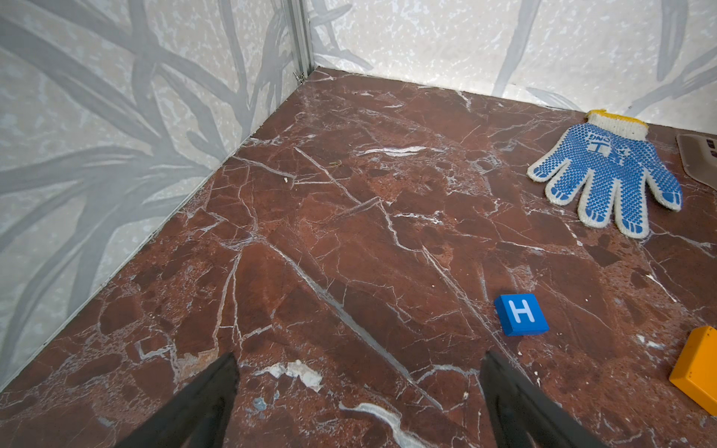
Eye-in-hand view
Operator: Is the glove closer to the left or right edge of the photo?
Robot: Right.
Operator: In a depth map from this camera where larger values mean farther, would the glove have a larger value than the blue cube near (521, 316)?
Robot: Yes.
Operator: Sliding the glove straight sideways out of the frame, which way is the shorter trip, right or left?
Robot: Right.
